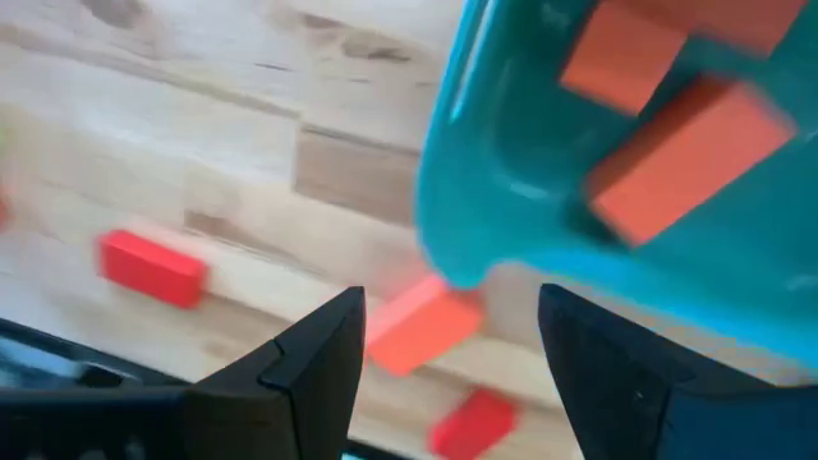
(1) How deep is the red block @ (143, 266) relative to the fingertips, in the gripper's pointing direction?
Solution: 13.1 cm
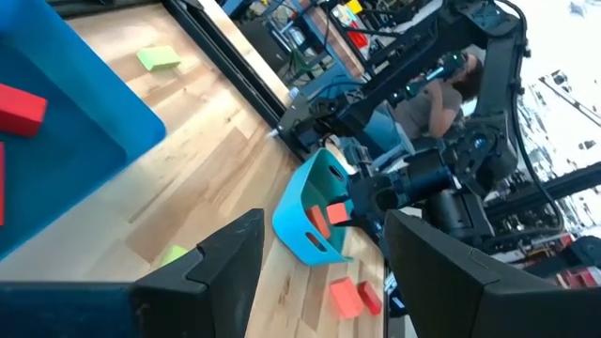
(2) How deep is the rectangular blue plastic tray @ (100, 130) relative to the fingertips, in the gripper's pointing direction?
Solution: 24.3 cm
